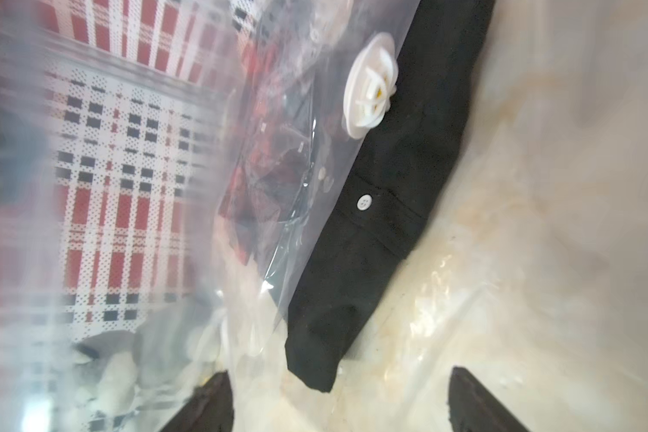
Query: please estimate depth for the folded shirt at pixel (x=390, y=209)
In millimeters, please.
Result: 183 mm
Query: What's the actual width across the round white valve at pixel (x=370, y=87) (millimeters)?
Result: 28 mm
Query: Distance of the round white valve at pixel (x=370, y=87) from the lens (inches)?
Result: 6.4 in
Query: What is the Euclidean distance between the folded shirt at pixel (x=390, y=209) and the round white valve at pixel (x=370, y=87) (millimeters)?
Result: 68 mm
